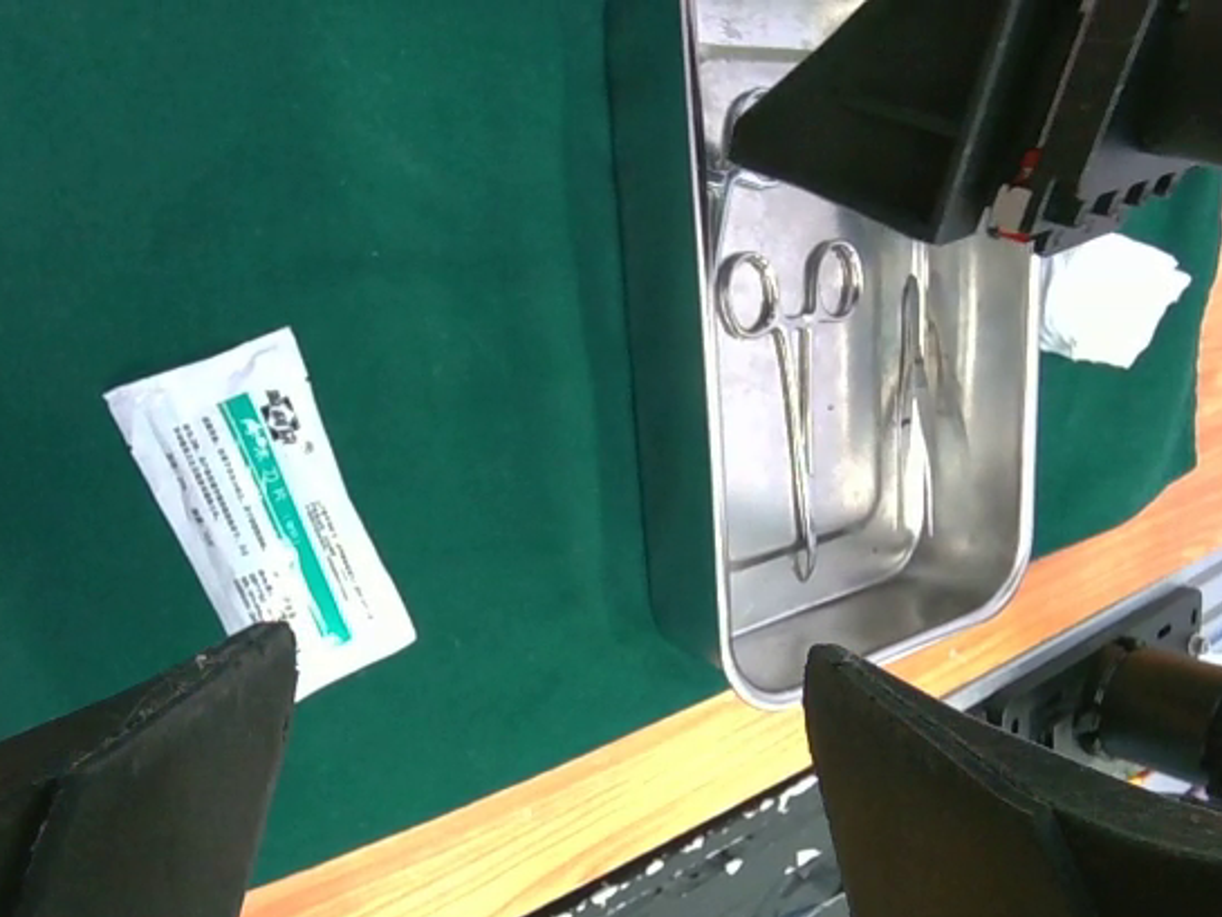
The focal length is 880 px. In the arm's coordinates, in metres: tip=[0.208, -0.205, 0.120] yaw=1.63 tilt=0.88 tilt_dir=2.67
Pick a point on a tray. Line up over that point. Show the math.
Tray: at (911, 505)
Going straight down, the gripper lands at: (345, 561)
Gap right in the image ~ 0.241 m
Gap up in the image ~ 0.007 m
Image right, in the arm's axes = (cos(yaw), sin(yaw)) = (cos(1.63), sin(1.63)) = (-0.059, 0.998)
Image up, in the arm's axes = (-sin(yaw), cos(yaw)) = (-0.998, -0.059)
Move = gap right * image right + gap up * image up = 0.241 * (-0.059, 0.998) + 0.007 * (-0.998, -0.059) = (-0.021, 0.240) m
Goal = tip + move = (0.208, -0.205) + (-0.021, 0.240) = (0.187, 0.035) m
Distance to move = sqrt((-0.021)**2 + 0.240**2) = 0.241 m
Lined up before the move (within 0.02 m)? 0.241 >= 0.02, so no
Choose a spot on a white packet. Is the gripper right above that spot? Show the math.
White packet: at (225, 436)
Going straight down, the gripper lands at: (345, 561)
Gap right in the image ~ -0.031 m
Gap up in the image ~ 0.034 m
Image right, in the arm's axes = (cos(yaw), sin(yaw)) = (cos(1.63), sin(1.63)) = (-0.059, 0.998)
Image up, in the arm's axes = (-sin(yaw), cos(yaw)) = (-0.998, -0.059)
Move = gap right * image right + gap up * image up = -0.031 * (-0.059, 0.998) + 0.034 * (-0.998, -0.059) = (-0.032, -0.033) m
Goal = tip + move = (0.208, -0.205) + (-0.032, -0.033) = (0.176, -0.238) m
Distance to move = sqrt((-0.032)**2 + (-0.033)**2) = 0.046 m
Lined up (within 0.02 m)? 0.046 >= 0.02, so no
